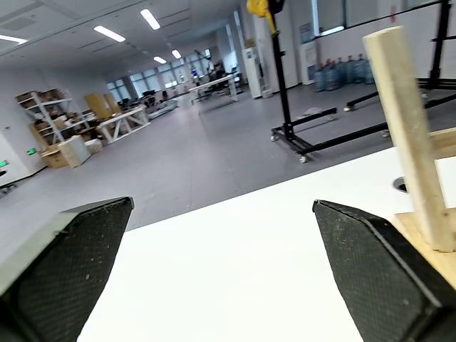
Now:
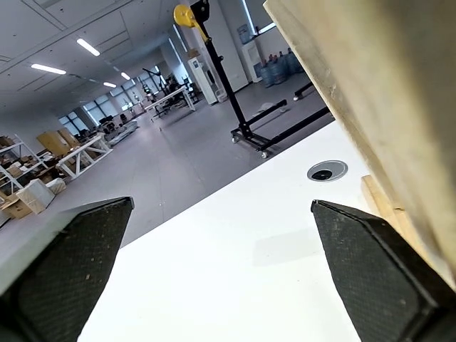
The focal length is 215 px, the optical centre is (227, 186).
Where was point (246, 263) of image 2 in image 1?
hidden
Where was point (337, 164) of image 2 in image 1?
hidden
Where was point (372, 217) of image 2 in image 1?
on the gripper
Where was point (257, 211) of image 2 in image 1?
hidden
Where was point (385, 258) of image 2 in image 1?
on the gripper
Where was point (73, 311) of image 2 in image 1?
on the gripper
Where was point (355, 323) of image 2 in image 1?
on the gripper
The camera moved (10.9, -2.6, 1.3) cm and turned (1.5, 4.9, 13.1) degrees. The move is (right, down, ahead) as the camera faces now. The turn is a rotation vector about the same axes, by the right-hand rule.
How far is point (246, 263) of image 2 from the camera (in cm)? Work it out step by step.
Same point in image 1: hidden, so can't triangulate
Depth by eye ≈ 26.5 cm
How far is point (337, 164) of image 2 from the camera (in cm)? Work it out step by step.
Same point in image 1: hidden, so can't triangulate
Depth by eye ≈ 33.9 cm
